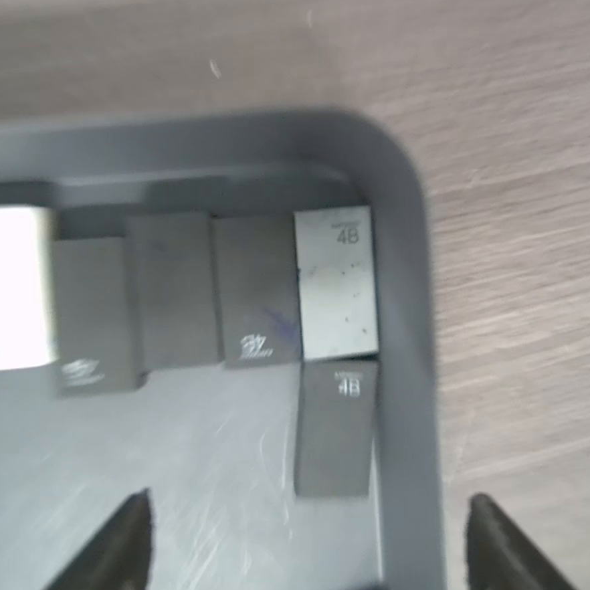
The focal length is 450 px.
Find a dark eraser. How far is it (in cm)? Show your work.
Pixel: (332, 432)
Opposite edges: (332, 498), (339, 361)
Apparent size = √((339 − 332)² + (498 − 361)²) = 137 px
True size ≈ 4.7 cm
Distance = focal length × true size ÷ apparent size = 450 × 4.7 ÷ 137 = 15.4 cm
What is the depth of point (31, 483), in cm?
14.8
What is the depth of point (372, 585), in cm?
16.7
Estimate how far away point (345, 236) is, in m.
0.15
